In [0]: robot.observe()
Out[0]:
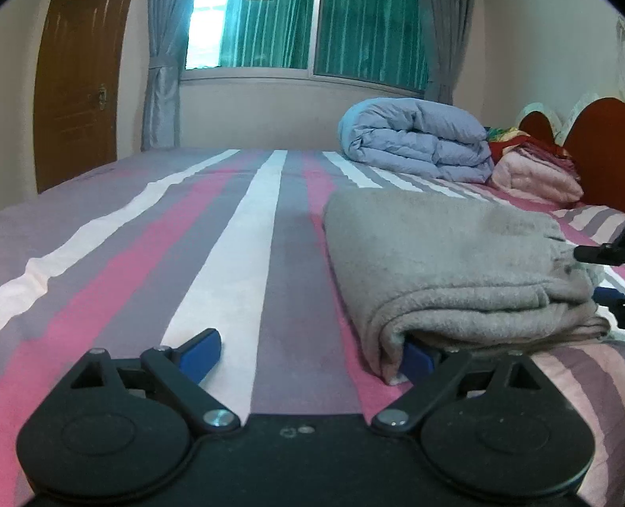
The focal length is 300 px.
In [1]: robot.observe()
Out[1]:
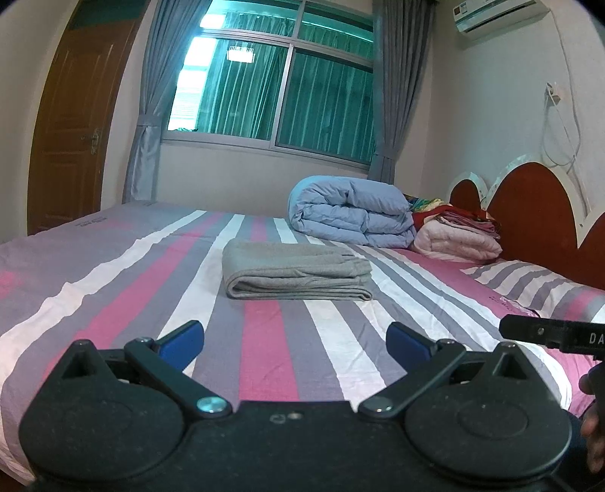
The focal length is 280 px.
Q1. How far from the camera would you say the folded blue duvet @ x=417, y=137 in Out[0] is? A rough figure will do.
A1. Close to 893 mm.

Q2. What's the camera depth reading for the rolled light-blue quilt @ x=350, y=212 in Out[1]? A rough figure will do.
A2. The depth is 1138 mm.

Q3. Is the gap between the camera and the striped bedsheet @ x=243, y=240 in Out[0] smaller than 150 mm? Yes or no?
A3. no

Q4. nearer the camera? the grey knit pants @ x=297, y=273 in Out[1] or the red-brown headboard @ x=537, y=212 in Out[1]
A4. The closer one is the grey knit pants.

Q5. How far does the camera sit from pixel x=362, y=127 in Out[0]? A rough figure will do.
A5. About 880 mm.

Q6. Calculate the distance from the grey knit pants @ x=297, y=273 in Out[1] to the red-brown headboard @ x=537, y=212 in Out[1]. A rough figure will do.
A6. Just about 1282 mm.

